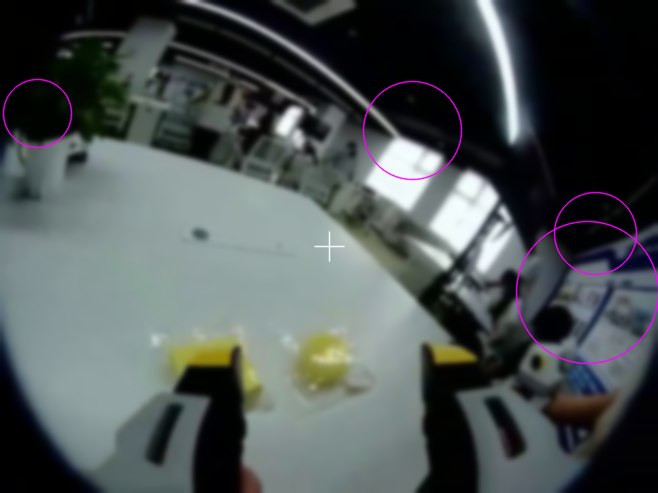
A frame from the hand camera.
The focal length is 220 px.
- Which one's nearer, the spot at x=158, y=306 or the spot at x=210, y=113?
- the spot at x=158, y=306
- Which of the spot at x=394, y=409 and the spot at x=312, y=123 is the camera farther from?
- the spot at x=312, y=123
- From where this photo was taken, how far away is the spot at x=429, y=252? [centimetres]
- ~232 centimetres
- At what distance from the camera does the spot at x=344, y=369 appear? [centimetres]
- ~28 centimetres
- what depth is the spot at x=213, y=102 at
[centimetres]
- ~181 centimetres
